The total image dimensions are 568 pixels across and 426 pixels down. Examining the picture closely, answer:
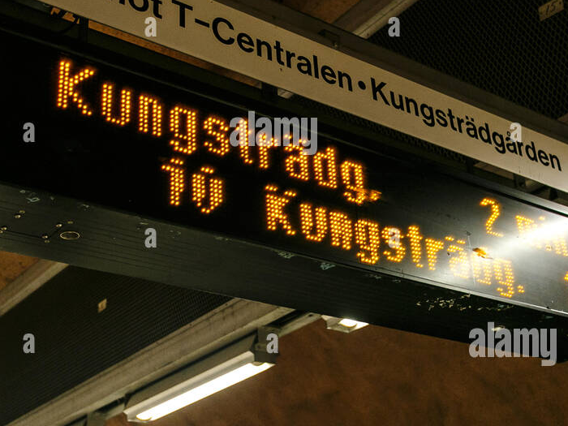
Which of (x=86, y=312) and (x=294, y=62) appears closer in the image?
(x=294, y=62)

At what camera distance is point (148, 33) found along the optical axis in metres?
2.47

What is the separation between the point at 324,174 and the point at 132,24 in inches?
31.9

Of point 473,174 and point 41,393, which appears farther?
point 41,393

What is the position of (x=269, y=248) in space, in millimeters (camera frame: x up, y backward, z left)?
(-105, -2586, 42)

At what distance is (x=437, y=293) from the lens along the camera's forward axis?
2953 mm

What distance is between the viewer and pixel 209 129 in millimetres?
2660

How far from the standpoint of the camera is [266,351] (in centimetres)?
500

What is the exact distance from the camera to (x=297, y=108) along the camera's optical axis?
2934 millimetres

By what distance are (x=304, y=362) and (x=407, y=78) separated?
658cm

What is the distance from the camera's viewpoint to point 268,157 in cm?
274

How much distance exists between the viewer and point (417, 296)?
2.97 meters

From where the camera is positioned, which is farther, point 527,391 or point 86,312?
point 527,391

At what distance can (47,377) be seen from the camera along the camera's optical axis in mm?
6613

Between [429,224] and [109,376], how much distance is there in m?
3.59

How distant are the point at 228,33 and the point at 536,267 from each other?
4.80 feet

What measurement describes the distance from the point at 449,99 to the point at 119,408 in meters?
3.89

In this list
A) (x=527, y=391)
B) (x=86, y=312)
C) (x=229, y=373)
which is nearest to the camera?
(x=229, y=373)

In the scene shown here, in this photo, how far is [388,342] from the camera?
8.77 meters

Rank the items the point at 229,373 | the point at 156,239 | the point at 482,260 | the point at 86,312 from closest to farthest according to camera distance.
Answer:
1. the point at 156,239
2. the point at 482,260
3. the point at 229,373
4. the point at 86,312

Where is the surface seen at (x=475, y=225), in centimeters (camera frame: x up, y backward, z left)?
(-4, -317, -69)

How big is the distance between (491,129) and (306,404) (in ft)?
22.7

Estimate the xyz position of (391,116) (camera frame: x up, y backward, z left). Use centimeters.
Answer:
(33, -298, -37)
